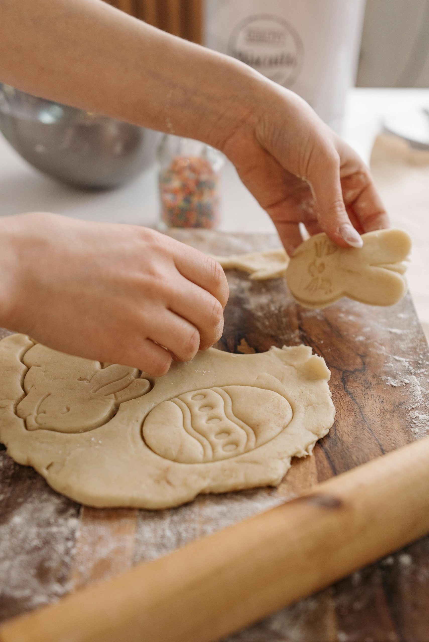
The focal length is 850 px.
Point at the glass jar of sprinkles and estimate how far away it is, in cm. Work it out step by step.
Position in the image: (189, 183)
Edge pixels: (184, 138), (193, 226)
Size in the image = √((193 − 184)² + (226 − 138)²) = 88 px
True size ≈ 7.2 cm
Depth = focal length × true size ÷ size in the image = 850 × 7.2 ÷ 88 = 69.5 cm
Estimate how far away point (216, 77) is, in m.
0.541
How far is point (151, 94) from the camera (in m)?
0.543
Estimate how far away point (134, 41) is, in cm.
52.9
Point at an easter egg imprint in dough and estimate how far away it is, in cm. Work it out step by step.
Position in the image: (216, 423)
Edge pixels: (144, 436), (291, 409)
Size in the image = √((291 − 144)² + (436 − 409)²) = 149 px
True size ≈ 8.1 cm
Depth = focal length × true size ÷ size in the image = 850 × 8.1 ÷ 149 = 46.2 cm
